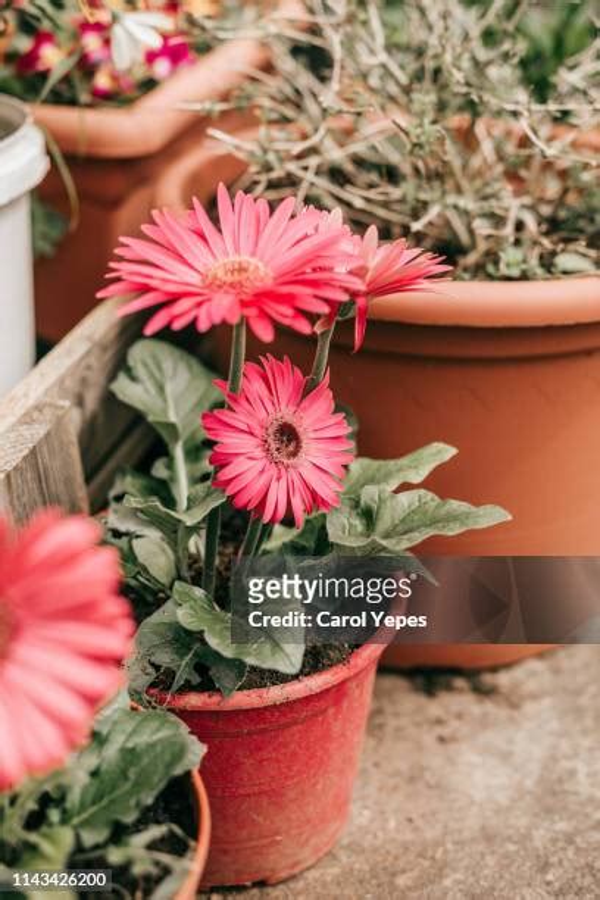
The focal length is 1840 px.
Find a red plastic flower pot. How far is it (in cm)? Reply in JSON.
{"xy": [281, 768], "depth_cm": 91.0}
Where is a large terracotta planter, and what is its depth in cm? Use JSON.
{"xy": [468, 403], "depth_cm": 99.3}
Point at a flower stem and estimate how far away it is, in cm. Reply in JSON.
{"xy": [216, 511], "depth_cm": 85.9}
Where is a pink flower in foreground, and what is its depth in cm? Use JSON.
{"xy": [234, 268], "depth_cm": 76.8}
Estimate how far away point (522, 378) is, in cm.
98.7
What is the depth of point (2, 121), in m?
0.968
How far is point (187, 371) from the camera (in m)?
0.999
